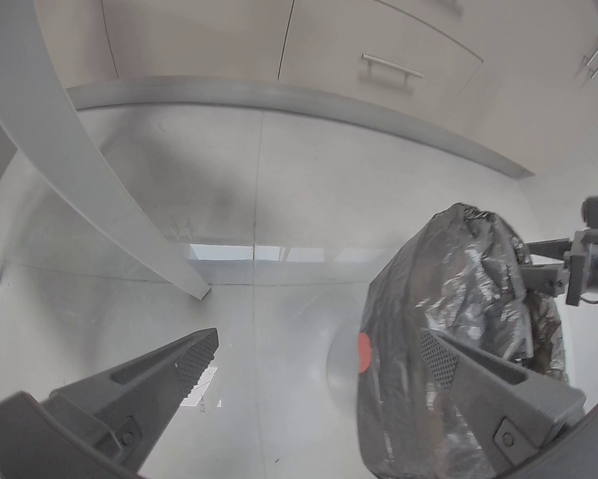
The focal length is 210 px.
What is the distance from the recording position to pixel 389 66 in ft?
1.185

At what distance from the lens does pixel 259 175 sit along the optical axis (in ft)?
1.419

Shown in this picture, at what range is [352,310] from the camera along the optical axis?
1.169 feet

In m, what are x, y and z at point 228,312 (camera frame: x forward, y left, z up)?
(0.315, 0.109, -0.112)

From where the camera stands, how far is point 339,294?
0.364 m

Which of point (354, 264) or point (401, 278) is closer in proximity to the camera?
point (401, 278)

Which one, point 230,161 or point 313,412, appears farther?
point 230,161

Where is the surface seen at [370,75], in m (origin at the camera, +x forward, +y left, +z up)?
(0.393, -0.158, 0.371)

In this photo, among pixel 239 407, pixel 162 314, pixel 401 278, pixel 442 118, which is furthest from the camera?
pixel 442 118

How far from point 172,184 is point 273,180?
8.12 inches

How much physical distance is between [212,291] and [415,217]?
47.0 centimetres

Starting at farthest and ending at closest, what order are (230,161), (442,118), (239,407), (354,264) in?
(442,118) > (230,161) > (354,264) > (239,407)

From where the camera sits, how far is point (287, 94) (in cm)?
48.5

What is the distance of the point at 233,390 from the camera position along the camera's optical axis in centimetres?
26.9

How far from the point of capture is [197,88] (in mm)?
447

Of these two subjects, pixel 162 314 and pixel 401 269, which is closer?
pixel 401 269

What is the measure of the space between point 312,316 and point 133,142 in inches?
21.39

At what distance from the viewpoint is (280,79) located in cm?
40.4

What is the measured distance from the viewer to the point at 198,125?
18.07 inches

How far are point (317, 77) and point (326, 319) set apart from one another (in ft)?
1.627

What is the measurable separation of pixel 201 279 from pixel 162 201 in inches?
8.00

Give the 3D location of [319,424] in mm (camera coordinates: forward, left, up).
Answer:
(269, -27, -284)

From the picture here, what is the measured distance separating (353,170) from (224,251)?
351 millimetres
